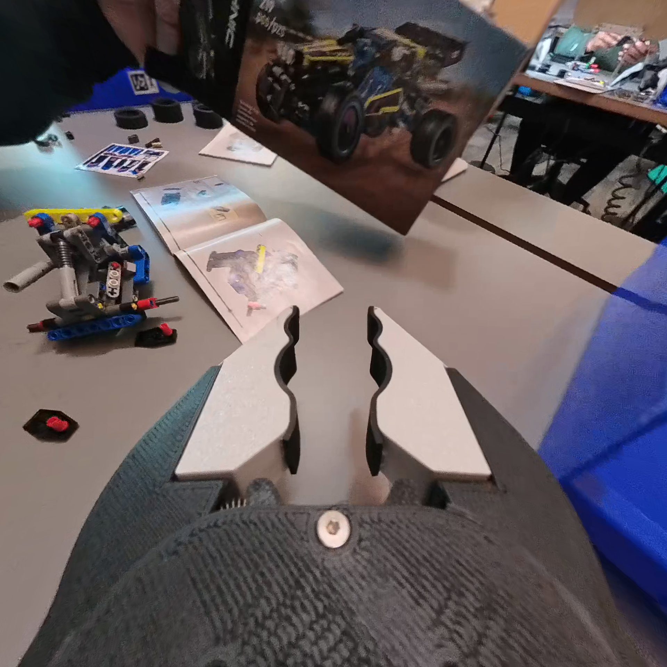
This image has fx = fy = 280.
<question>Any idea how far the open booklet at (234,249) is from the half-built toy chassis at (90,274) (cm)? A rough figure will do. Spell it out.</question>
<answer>Eleven centimetres.</answer>
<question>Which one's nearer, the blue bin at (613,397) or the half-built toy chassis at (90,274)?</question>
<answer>The blue bin.</answer>
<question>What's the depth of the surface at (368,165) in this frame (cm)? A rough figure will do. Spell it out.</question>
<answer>Twenty-four centimetres.</answer>
